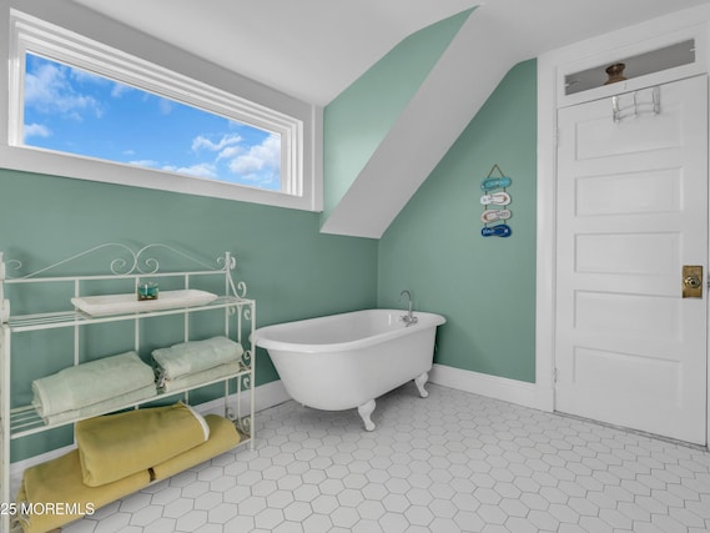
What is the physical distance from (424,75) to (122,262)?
6.37ft

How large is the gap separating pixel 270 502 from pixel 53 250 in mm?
1451

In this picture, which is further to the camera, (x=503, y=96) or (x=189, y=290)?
(x=503, y=96)

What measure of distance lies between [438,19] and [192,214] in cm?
179

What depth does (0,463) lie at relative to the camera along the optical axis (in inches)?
59.0

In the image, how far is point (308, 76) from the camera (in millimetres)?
2455

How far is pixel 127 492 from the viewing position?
152 centimetres

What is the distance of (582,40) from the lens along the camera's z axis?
2280mm

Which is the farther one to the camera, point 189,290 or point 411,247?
point 411,247

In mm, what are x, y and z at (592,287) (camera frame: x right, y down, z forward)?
(1495, 134, 2282)

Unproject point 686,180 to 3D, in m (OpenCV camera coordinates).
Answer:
(1.83, -0.47, 1.97)

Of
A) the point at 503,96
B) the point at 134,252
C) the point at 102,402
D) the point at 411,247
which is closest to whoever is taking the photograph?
the point at 102,402

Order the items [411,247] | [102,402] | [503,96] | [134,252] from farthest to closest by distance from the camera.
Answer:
[411,247]
[503,96]
[134,252]
[102,402]

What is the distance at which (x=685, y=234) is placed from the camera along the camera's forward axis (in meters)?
1.97

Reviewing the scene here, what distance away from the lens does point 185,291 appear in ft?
6.54

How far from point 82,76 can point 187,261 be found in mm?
1017

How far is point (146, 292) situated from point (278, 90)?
1603mm

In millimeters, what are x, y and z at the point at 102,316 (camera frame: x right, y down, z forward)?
(-1096, 218, 1675)

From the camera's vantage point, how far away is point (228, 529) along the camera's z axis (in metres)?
1.41

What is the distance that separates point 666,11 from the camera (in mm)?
1993

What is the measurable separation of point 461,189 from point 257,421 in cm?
216

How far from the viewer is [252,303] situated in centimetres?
201
